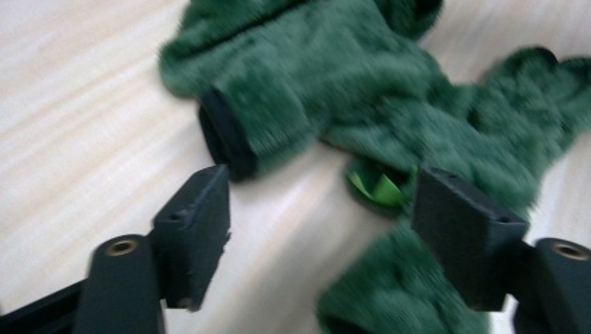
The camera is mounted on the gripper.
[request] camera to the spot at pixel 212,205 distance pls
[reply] 8.1cm
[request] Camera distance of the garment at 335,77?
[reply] 14.6cm
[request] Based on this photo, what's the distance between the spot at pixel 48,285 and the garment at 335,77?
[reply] 16.1cm
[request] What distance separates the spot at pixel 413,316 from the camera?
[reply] 11.2cm
